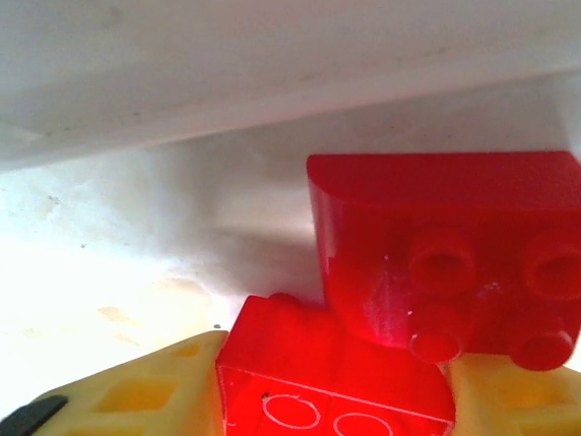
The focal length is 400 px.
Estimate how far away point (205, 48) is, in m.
0.071
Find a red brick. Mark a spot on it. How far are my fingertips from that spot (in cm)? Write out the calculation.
Where the fingertips would meet: pixel (327, 352), depth ≈ 9.3 cm
Red brick: pixel (335, 370), depth ≈ 7.8 cm
Ahead = object depth - fingertip depth = 7.8 - 9.3 = -1.5 cm
Right of the fingertips ≈ 0.1 cm
Down from the fingertips ≈ -0.2 cm
Total distance = sqrt(ahead^2 + right^2 + down^2) = sqrt((-1.5)^2 + 0.1^2 + (-0.2)^2) = 1.5 cm
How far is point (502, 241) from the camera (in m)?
0.060
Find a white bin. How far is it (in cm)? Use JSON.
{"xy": [306, 45], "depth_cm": 6.7}
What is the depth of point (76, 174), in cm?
9.1
